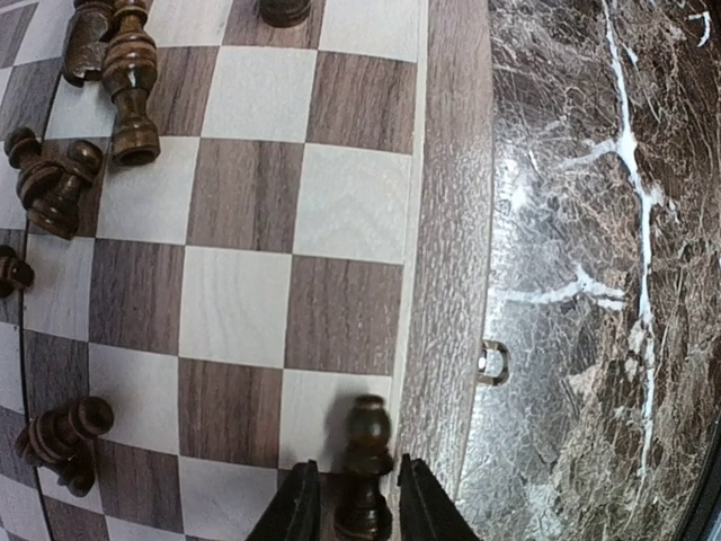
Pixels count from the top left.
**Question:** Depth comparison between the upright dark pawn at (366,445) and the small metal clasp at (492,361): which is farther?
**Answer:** The small metal clasp

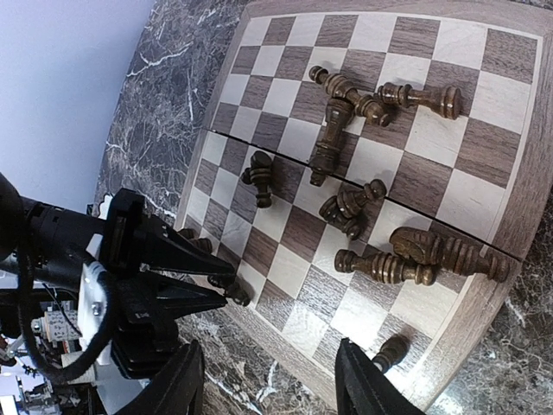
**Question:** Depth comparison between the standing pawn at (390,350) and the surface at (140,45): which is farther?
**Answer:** The surface at (140,45)

